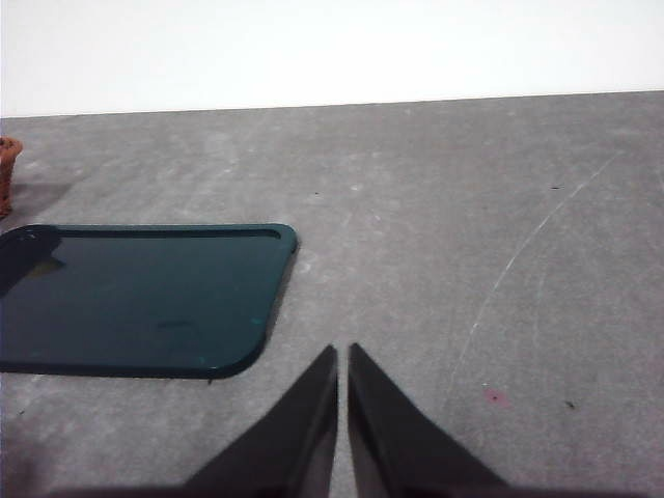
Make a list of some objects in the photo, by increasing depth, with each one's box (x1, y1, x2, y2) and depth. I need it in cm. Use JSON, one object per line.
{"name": "dark green tray", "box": [0, 224, 297, 378], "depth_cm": 33.3}
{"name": "brown wicker basket", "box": [0, 137, 23, 219], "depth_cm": 44.4}

